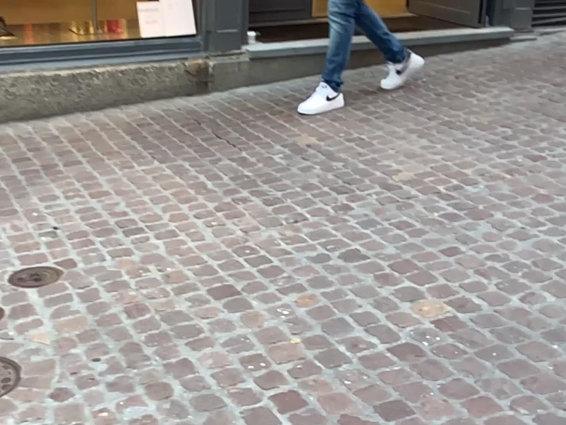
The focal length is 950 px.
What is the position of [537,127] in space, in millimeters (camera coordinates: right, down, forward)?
(1265, -425, 4886)

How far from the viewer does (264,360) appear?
110 inches

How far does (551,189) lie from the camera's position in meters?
4.06

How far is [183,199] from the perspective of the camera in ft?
13.5

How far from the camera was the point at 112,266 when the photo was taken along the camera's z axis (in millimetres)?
3473

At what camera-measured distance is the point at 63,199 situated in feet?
13.7

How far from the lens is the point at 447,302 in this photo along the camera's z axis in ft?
10.2

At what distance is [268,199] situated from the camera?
161 inches

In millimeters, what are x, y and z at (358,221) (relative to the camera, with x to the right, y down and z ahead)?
(297, 36, 3812)

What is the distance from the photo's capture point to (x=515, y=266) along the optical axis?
133 inches

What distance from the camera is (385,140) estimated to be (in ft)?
15.7
